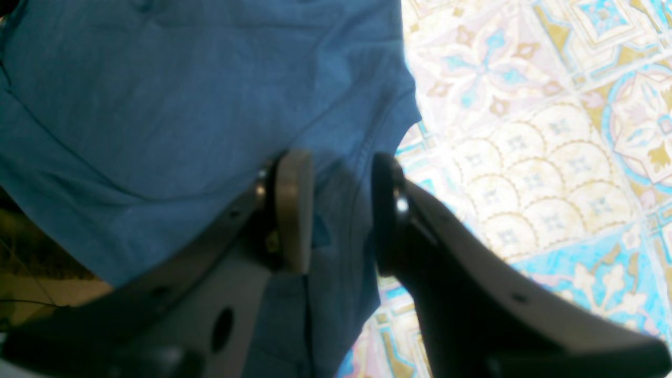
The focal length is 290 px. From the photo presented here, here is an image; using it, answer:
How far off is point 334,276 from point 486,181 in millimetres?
124

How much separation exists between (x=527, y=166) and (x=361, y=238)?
0.12m

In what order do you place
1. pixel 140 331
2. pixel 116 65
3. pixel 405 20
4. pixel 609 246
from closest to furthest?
pixel 140 331
pixel 609 246
pixel 405 20
pixel 116 65

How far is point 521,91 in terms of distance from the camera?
0.20 metres

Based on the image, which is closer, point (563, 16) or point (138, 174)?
point (563, 16)

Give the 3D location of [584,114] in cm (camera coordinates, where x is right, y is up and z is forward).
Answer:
(16.6, 5.0, 19.0)

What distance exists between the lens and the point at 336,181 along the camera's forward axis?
201 millimetres

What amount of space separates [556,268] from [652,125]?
0.11 metres

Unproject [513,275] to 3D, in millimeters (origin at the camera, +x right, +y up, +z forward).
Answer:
(37, -18, 60)

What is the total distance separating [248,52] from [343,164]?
143 millimetres

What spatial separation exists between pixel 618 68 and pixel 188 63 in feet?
1.12

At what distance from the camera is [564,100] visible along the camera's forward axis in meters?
0.19

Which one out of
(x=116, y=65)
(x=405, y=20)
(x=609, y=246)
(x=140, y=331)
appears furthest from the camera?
(x=116, y=65)

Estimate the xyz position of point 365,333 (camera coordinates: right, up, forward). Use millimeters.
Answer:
(20, -99, 198)

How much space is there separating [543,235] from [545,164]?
0.05 metres

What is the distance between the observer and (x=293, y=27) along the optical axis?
0.806ft

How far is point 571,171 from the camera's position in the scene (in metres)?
0.19

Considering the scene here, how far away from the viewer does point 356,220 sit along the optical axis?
194 mm

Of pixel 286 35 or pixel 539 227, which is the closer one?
pixel 539 227

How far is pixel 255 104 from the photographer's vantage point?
0.827 ft

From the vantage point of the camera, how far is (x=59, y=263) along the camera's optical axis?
0.79 meters

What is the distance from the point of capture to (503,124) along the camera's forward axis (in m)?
0.20

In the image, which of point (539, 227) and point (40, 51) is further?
point (40, 51)
